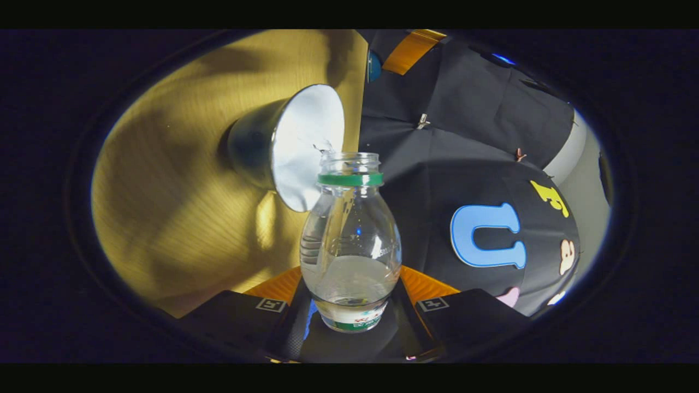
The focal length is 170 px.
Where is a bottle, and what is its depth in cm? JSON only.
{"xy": [350, 238], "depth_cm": 8.8}
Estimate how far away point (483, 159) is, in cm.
48.3
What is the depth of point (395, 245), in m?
0.097
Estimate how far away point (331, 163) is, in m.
0.088
